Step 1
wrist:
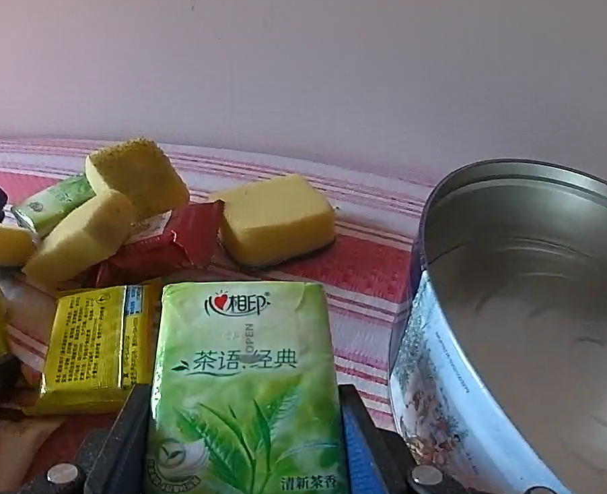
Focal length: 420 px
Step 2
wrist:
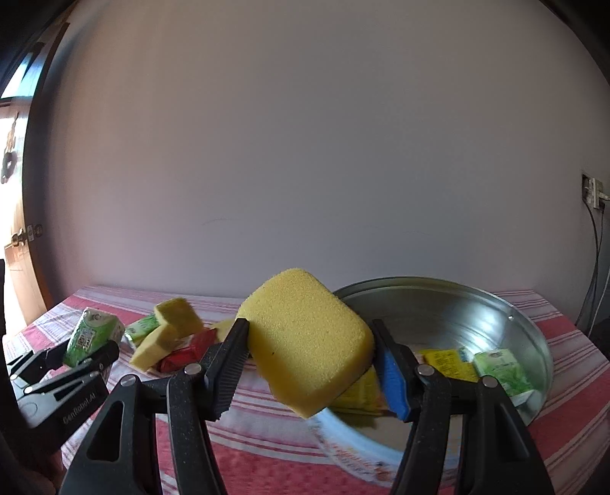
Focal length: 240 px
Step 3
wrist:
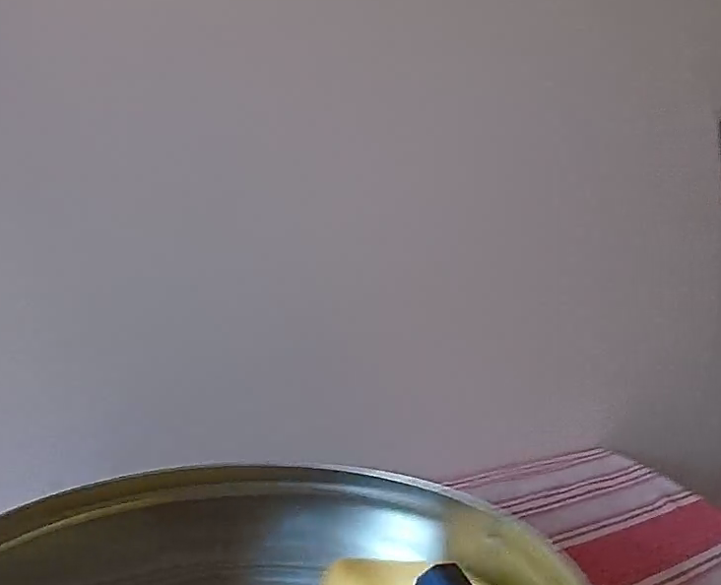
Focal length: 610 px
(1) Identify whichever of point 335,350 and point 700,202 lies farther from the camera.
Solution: Point 700,202
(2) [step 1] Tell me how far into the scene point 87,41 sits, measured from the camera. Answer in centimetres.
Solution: Roughly 42.2 cm
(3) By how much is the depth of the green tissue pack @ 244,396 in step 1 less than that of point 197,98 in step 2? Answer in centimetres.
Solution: 21.8 cm
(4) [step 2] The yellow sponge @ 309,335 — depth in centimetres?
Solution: Roughly 10.6 cm
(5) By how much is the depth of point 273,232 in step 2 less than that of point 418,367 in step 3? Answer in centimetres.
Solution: 8.9 cm
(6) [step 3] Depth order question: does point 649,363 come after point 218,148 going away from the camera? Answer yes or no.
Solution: Yes
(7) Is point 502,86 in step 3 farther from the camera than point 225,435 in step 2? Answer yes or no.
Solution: Yes
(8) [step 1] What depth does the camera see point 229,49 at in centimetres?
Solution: Roughly 39.7 cm
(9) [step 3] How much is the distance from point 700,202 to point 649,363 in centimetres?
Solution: Roughly 20.0 cm
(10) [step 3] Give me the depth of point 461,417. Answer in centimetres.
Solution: Roughly 50.8 cm
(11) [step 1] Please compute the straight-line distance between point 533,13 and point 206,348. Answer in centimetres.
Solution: Roughly 38.8 cm
